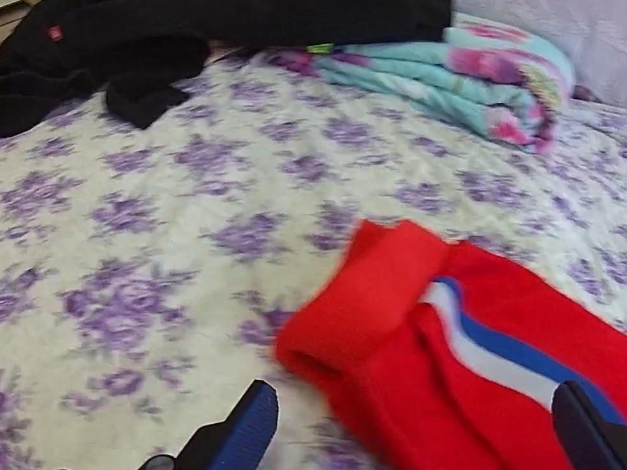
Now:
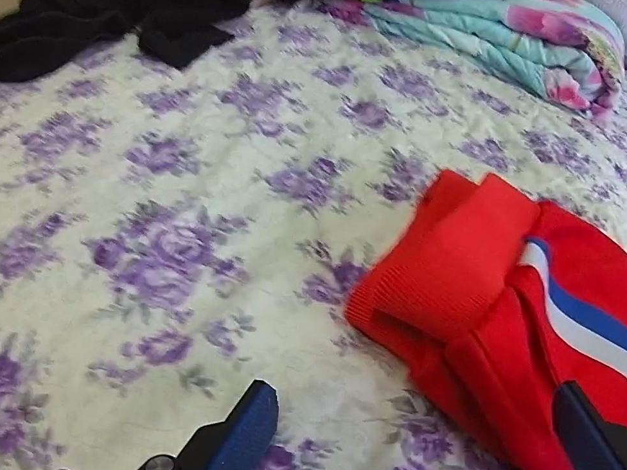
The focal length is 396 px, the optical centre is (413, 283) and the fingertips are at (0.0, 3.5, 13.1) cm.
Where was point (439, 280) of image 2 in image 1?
[338, 321]
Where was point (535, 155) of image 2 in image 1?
[468, 194]
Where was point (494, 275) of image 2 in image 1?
[391, 313]
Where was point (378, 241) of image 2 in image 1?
[307, 287]
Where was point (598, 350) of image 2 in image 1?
[509, 378]
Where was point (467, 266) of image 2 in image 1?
[364, 307]
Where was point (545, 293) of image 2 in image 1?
[449, 327]
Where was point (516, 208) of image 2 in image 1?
[424, 250]
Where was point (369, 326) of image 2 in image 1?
[293, 363]
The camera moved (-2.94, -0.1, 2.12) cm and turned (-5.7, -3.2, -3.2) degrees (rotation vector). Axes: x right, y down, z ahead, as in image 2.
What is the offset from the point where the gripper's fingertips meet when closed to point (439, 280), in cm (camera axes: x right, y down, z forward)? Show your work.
Same point in image 1: (338, 321)
Lens distortion: small
Corrected for the turn = (338, 321) rotated by (5.7, 3.2, 3.2) degrees = (360, 278)
Disparity in x = 360 - 439 = -79 px
Pixels from centre = 360 - 413 = -53 px
Depth = (focal length * move right - pixels from centre * move ahead) / disparity = (396 * (-2.94) - (-53) * 2.12) / (-79) = (-1164.24 - (-112.36)) / (-79) = -1051.88 / (-79) = 13.3 cm
Right of the camera = (x - centre x) * depth / focal length = (439 - 413) * 13.3 / 396 = 0.9 cm
Down from the camera = (y - centre y) * depth / focal length = (280 - 283) * 13.3 / 396 = -0.1 cm
From the fingertips = (right, down, depth) - fingertips = (0.9, -0.1, 13.3) - (0.0, 3.5, 13.1) = (0.9, -3.6, 0.2) cm
Would closing now pinch that exact spot? no
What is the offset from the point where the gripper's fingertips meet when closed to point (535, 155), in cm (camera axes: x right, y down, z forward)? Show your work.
Same point in image 1: (468, 194)
Lens distortion: too large to triangulate
Depth ≈ 30.9 cm
Right of the camera ≈ 10.2 cm
Down from the camera ≈ -10.7 cm
From the fingertips = (right, down, depth) - fingertips = (10.2, -10.7, 30.9) - (0.0, 3.5, 13.1) = (10.2, -14.2, 17.8) cm
Would closing now pinch that exact spot? no
